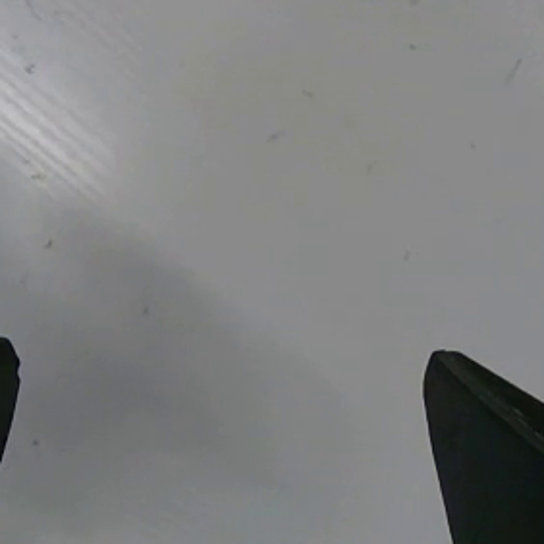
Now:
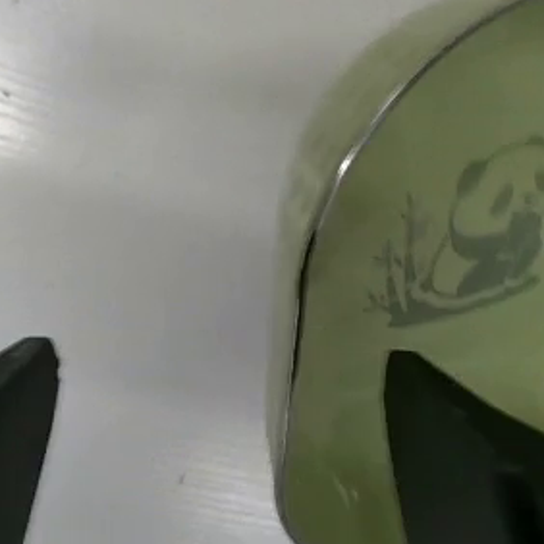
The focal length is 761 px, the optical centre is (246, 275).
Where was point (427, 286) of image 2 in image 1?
out of view
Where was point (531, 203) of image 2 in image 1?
out of view
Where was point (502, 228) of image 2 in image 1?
out of view
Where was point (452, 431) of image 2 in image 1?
on the gripper
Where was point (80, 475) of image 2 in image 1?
[387, 471]
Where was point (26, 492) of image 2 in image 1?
on the gripper
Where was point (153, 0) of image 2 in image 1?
out of view
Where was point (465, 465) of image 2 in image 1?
on the gripper
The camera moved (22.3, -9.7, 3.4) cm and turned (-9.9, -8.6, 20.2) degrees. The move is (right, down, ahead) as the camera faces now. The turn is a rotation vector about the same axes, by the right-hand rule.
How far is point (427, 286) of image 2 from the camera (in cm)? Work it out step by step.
Match in image 1: out of view, so can't triangulate
Estimated depth ≈ 18.6 cm
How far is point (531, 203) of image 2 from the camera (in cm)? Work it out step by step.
Match in image 1: out of view, so can't triangulate
Estimated depth ≈ 18.9 cm
